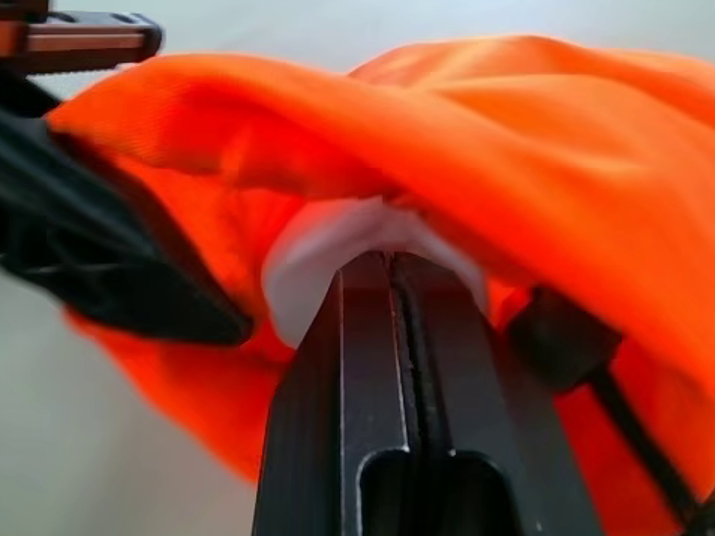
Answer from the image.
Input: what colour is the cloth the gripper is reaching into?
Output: bright orange
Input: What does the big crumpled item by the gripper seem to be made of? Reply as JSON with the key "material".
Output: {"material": "fabric"}
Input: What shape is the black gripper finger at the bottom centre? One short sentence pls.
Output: It's a long wedge that narrows toward its tip.
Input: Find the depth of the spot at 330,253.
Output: around 94 mm
